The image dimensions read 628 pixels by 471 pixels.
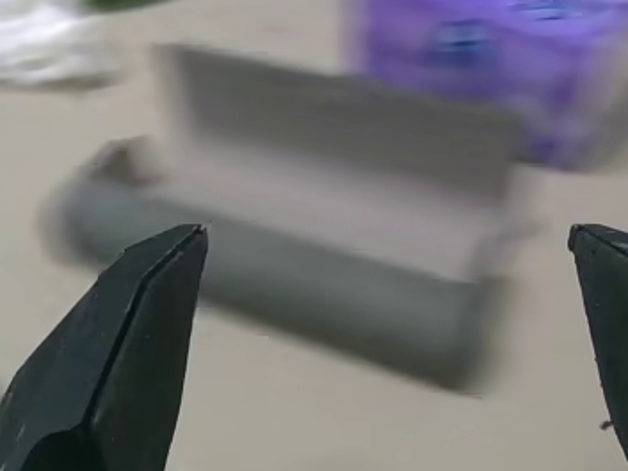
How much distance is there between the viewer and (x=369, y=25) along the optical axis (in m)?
0.330

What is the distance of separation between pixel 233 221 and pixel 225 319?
3.4 cm

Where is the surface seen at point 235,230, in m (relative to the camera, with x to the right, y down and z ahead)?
(-0.027, -0.002, 0.243)

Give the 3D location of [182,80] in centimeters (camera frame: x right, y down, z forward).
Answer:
(-5.4, -6.3, 28.4)

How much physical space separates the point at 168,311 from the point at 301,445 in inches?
4.44

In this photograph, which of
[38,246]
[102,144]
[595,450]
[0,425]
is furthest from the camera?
[102,144]

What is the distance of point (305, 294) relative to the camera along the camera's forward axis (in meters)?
0.223

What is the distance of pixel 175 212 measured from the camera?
24.5cm

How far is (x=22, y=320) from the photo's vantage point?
239 mm

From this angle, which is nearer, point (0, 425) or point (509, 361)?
point (0, 425)

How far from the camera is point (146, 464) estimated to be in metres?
0.093

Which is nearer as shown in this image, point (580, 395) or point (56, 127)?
point (580, 395)

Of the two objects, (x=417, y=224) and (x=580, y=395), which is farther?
(x=417, y=224)

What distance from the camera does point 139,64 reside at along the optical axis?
38.4 cm

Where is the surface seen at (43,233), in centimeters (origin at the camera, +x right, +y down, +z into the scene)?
(-10.6, -0.1, 27.4)

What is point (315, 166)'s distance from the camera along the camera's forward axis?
0.963 feet

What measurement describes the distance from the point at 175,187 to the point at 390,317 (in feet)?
0.408

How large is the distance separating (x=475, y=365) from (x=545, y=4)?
16.7 cm

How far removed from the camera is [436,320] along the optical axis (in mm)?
211

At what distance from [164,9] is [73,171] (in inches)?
7.22

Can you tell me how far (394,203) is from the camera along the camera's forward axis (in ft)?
0.941

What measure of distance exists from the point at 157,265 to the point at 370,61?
26.0 cm

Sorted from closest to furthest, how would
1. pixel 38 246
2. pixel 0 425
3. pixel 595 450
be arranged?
pixel 0 425, pixel 595 450, pixel 38 246
